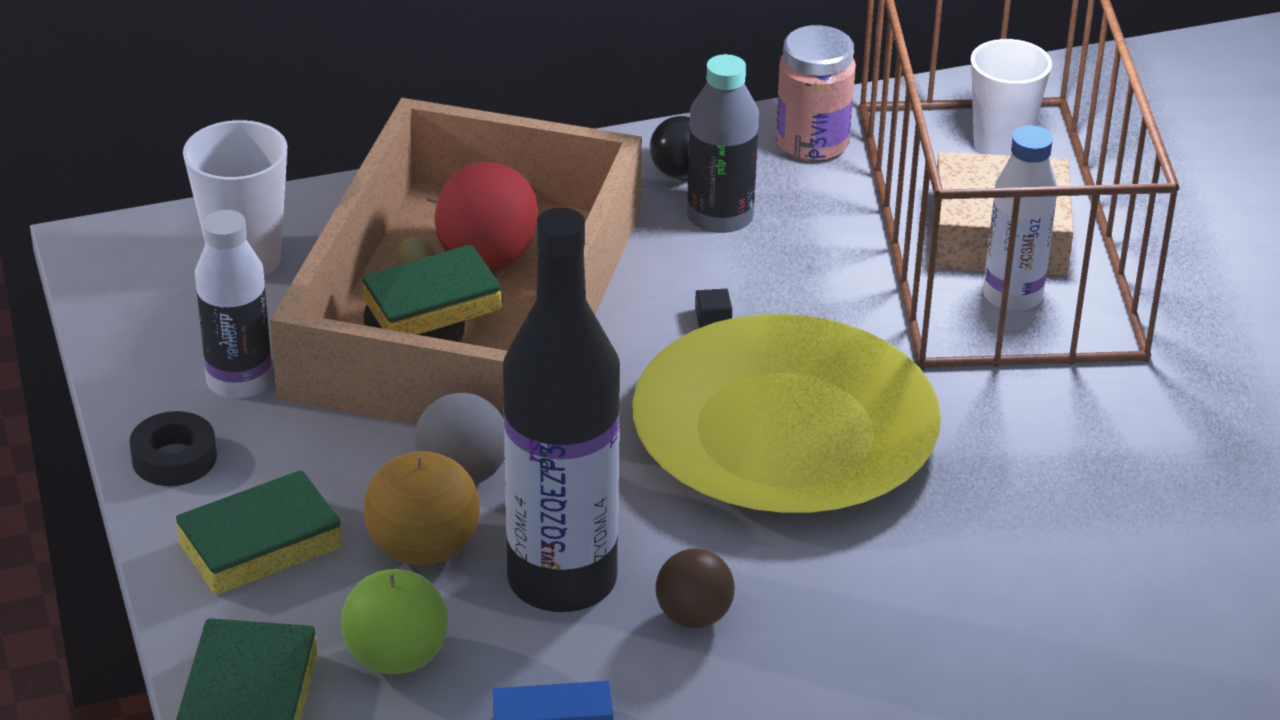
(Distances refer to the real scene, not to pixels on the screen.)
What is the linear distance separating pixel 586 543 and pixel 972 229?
486 mm

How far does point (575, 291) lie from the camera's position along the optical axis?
174.7cm

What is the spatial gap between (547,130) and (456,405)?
335 millimetres

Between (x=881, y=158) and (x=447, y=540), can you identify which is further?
(x=881, y=158)

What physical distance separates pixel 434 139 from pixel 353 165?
49.5 centimetres

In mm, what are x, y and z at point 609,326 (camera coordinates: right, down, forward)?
(-23, -26, 2132)

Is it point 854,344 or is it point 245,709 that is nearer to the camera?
point 245,709

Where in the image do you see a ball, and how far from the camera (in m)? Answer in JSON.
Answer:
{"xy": [695, 588], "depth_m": 1.843}

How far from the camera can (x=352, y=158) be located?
8.906 feet

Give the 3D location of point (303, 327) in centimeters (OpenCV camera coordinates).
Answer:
(-24.3, -2.3, 200.7)

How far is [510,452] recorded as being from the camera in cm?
182.3

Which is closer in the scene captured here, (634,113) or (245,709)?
(245,709)

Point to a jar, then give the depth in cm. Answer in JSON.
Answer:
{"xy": [815, 93], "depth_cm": 225.8}

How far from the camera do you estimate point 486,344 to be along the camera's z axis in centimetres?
210.8

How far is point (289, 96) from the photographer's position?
264.8 centimetres

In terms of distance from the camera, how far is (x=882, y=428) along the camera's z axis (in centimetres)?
203.3

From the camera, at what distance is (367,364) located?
6.606 feet

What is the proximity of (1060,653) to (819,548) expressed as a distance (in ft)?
0.611

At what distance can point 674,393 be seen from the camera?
2.051 meters
